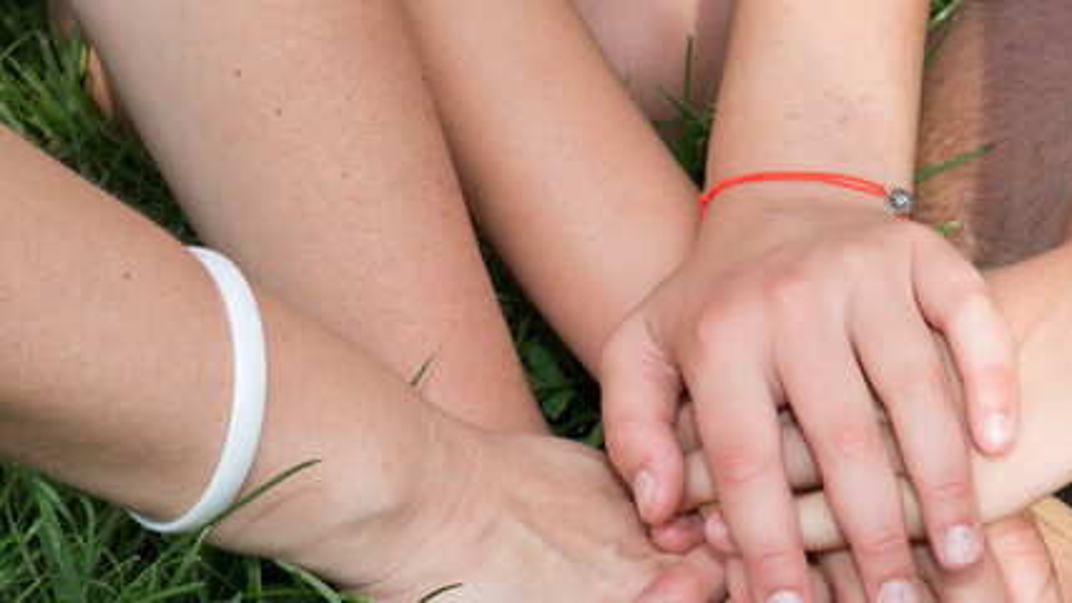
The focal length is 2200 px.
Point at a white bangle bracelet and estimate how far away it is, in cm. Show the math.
Pixel: (239, 400)
Opposite edges: (212, 521), (239, 270)
Apparent span = sqrt((239 - 212)^2 + (521 - 270)^2) = 252 px
True span ≈ 5.8 cm
Depth = focal length * true span / apparent span = 2200 * 5.8 / 252 = 50.6 cm
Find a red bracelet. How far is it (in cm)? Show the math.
Pixel: (824, 177)
Opposite edges: (706, 189), (910, 194)
Apparent span = sqrt((910 - 706)^2 + (194 - 189)^2) = 204 px
True span ≈ 5.9 cm
Depth = focal length * true span / apparent span = 2200 * 5.9 / 204 = 63.6 cm
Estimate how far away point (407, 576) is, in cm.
55.5
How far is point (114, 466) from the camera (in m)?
0.50
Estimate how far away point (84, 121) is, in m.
0.71
